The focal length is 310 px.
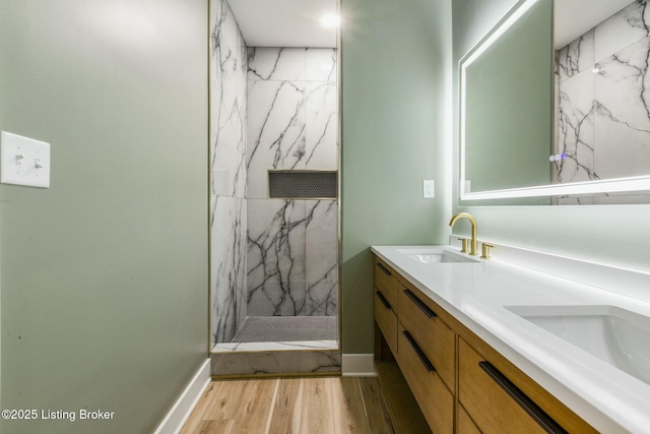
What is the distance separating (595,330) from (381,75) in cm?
173

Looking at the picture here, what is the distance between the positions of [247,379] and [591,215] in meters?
1.93

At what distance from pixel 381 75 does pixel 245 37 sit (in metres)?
1.60

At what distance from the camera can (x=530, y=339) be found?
0.58 m

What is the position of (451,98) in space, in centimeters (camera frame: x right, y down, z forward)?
(82, -78, 204)

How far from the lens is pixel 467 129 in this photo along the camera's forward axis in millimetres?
1871

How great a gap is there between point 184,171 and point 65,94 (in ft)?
2.53

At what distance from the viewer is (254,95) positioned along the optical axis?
3.03m

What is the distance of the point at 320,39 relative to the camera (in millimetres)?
2914

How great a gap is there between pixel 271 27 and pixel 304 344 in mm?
2596

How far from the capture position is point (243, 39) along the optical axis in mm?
2895

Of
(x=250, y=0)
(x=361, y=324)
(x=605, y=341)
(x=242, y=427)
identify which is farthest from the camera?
(x=250, y=0)

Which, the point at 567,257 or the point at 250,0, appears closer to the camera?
the point at 567,257

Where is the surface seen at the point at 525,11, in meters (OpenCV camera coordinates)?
(0.87, -0.89, 1.35)

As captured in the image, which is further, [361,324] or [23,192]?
[361,324]

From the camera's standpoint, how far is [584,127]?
3.43ft

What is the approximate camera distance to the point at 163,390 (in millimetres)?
1338

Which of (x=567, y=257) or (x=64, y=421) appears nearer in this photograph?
(x=64, y=421)

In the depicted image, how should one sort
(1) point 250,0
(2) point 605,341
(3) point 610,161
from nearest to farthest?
(2) point 605,341, (3) point 610,161, (1) point 250,0

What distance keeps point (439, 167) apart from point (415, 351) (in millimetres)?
1298

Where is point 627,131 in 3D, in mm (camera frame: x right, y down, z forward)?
(874, -247, 903)

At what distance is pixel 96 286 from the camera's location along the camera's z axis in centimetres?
92

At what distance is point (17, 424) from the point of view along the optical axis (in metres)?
0.69
